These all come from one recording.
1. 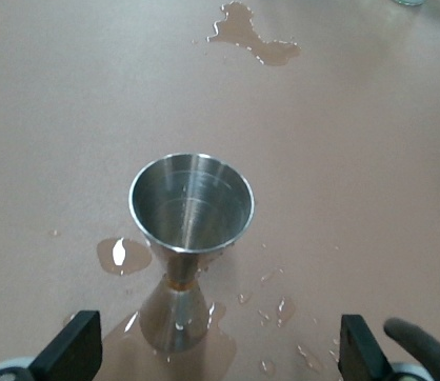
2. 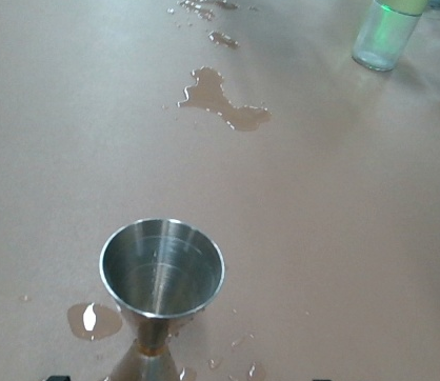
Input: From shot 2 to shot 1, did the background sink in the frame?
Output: no
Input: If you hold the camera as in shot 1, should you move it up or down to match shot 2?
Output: up
